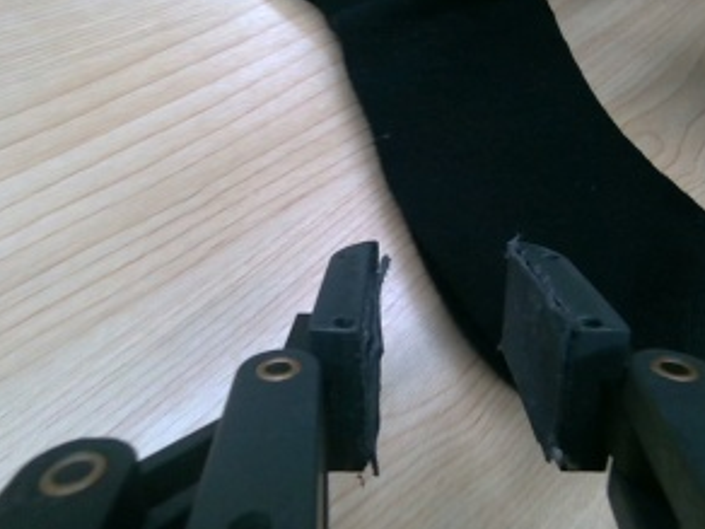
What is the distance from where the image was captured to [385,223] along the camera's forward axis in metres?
0.153

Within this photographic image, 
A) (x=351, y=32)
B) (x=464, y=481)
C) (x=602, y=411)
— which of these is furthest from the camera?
(x=351, y=32)

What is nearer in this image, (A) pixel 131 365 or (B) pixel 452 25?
(A) pixel 131 365

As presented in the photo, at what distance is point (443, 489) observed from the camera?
4.82 inches

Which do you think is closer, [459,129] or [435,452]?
[435,452]

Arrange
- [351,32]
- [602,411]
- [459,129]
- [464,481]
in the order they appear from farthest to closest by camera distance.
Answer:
[351,32]
[459,129]
[464,481]
[602,411]

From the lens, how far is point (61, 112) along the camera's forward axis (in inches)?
6.54

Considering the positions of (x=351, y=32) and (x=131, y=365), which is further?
(x=351, y=32)

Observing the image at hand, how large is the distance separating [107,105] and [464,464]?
0.149 meters

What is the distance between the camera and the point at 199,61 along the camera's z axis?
0.587 ft

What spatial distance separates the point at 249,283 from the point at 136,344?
1.24 inches

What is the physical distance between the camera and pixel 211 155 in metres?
0.162

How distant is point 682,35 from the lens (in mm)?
201

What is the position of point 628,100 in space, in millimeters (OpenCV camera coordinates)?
(101, -60, 183)

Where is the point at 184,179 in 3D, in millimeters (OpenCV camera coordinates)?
(-49, -25, 157)

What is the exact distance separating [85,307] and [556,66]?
165mm

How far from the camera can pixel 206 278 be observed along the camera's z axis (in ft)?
0.471

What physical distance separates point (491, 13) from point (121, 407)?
0.171 metres

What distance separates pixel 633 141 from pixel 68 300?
7.11 inches

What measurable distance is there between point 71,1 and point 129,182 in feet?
0.273

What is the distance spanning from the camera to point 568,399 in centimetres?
7.0

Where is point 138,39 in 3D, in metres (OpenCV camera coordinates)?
(-0.072, -0.077, 0.182)

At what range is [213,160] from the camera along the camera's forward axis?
16.1 cm
